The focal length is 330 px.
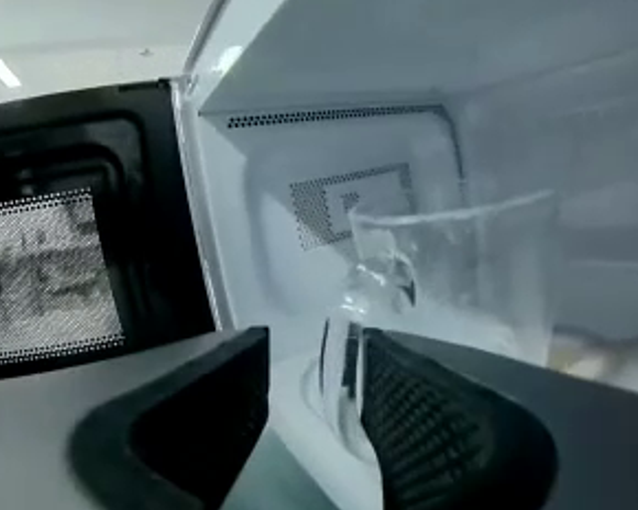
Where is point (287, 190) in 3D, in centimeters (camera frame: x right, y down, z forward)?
(-2.4, -4.7, 24.0)

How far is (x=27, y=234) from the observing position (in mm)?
177

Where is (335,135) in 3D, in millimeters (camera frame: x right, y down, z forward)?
(13, -96, 254)

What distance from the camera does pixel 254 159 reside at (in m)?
0.216

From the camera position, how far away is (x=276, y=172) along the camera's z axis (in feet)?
0.755

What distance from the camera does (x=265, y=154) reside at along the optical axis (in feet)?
0.723

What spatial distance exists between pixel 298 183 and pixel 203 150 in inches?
3.05

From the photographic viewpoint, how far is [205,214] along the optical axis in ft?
0.682

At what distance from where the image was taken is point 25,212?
17.2cm

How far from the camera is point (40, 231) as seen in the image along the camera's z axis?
0.180 metres

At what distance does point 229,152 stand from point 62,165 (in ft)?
0.353

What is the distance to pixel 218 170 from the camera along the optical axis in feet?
0.667
